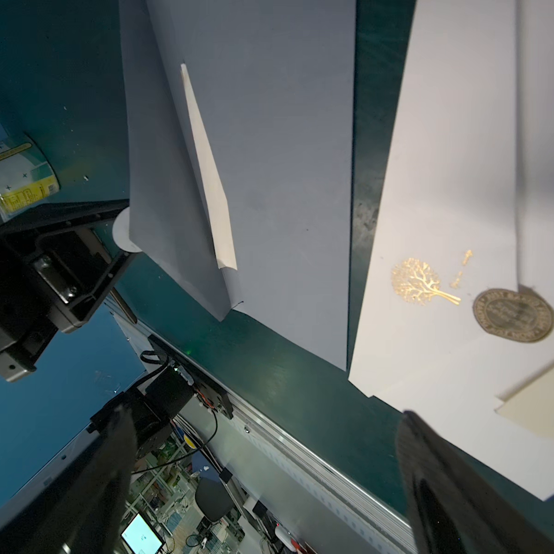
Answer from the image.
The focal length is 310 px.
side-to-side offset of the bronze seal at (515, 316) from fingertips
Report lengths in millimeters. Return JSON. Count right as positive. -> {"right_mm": 98}
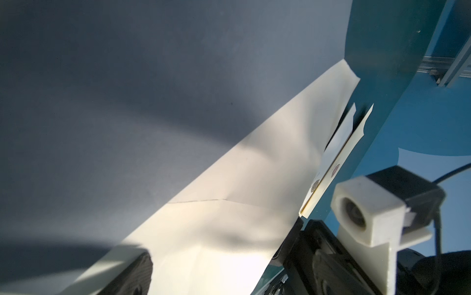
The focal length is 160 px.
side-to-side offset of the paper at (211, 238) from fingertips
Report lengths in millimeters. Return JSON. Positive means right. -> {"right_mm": -17}
